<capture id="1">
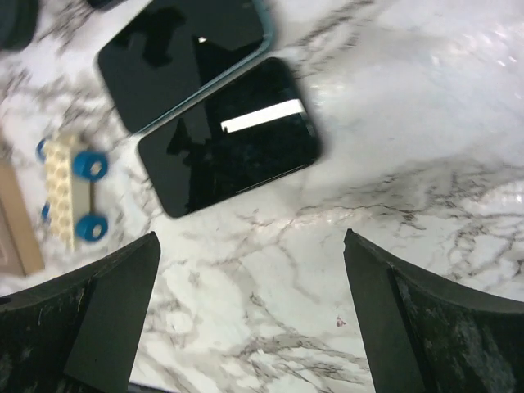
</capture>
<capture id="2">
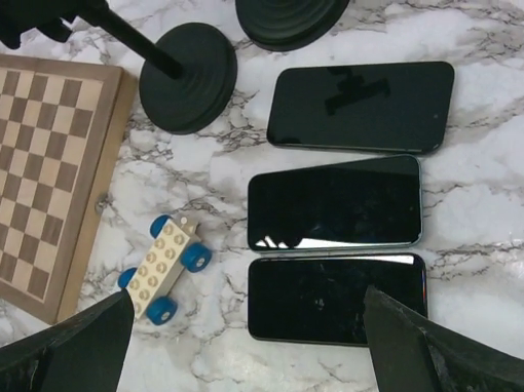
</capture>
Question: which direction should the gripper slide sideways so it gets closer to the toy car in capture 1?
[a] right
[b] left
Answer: [b]

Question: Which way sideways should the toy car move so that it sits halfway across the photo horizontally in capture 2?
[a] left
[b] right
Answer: [b]

